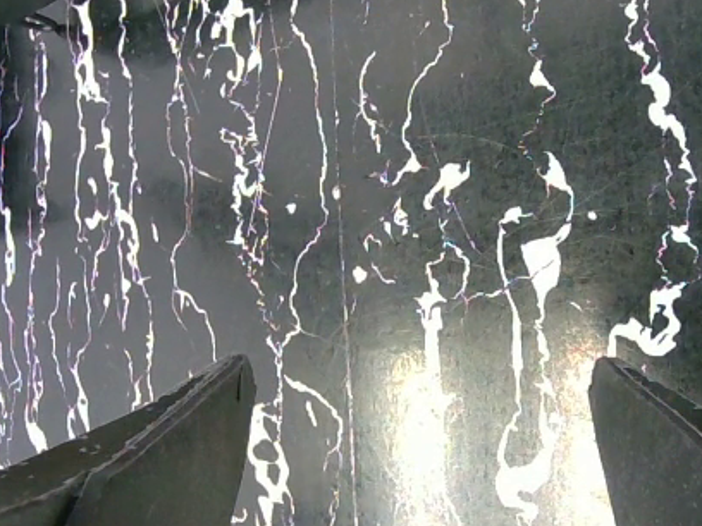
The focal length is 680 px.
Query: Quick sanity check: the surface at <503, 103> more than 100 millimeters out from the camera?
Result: Yes
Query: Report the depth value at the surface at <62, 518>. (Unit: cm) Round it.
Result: 7 centimeters
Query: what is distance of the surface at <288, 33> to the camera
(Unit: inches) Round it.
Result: 12 inches
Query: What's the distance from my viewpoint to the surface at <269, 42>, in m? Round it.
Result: 0.31 meters
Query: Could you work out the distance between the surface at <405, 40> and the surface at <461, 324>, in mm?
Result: 111 millimeters
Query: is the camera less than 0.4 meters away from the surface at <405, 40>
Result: Yes
